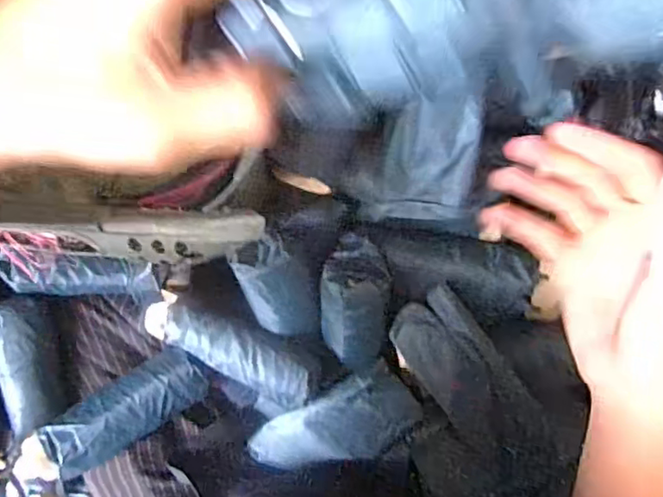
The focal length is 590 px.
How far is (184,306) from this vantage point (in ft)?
1.799

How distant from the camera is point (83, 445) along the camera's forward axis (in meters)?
0.491

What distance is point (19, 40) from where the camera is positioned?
0.175m

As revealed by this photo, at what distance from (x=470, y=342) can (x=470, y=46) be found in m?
0.388

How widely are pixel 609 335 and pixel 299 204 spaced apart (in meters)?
0.240

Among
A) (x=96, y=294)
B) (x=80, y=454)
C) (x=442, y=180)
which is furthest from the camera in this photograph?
(x=96, y=294)

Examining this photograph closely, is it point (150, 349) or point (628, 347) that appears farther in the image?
point (150, 349)

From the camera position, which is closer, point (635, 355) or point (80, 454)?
point (635, 355)

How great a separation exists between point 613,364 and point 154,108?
0.268m

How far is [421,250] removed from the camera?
1.675 ft

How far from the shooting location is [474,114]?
0.420 metres

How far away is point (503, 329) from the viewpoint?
0.510 metres

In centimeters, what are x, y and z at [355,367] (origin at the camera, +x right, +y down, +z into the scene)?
(2.0, 10.9, 54.2)

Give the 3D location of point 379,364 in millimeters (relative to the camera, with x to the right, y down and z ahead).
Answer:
(41, 106, 540)

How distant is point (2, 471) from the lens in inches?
19.54

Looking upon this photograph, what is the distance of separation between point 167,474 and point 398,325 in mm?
259

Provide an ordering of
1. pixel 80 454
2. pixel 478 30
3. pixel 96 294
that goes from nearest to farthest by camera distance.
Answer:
pixel 478 30 → pixel 80 454 → pixel 96 294

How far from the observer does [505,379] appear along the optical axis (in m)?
0.511

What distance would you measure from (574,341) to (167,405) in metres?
0.353

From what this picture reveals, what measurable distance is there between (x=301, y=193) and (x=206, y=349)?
0.574 ft

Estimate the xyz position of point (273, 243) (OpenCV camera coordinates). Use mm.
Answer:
(-49, -3, 484)

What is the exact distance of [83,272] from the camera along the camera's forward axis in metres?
0.534
